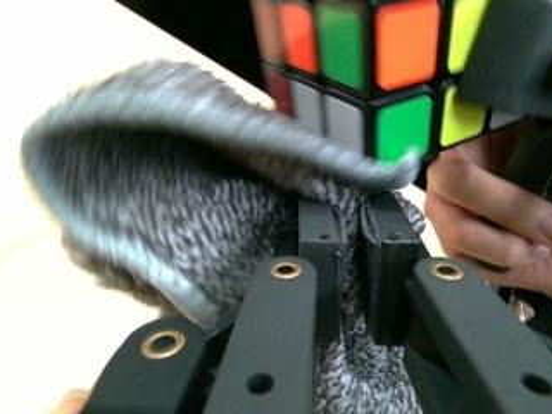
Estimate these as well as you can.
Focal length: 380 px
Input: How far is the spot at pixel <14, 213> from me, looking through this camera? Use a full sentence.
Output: The depth of the spot at pixel <14, 213> is 7.4 in.
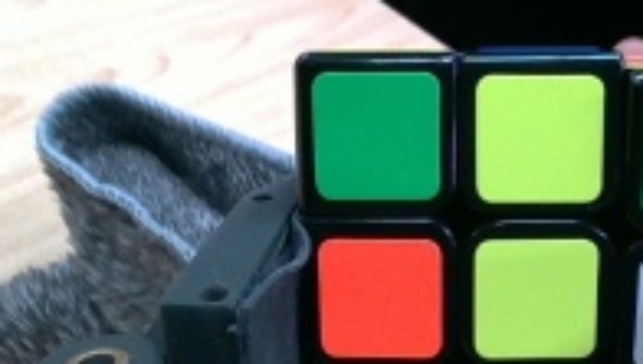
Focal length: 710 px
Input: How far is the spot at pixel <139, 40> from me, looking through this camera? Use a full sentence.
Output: The depth of the spot at pixel <139, 40> is 14.9 in.
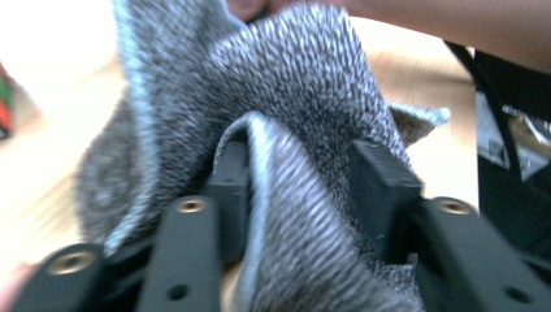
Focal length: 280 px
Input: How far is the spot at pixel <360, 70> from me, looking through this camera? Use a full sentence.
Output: The depth of the spot at pixel <360, 70> is 3.6 in.
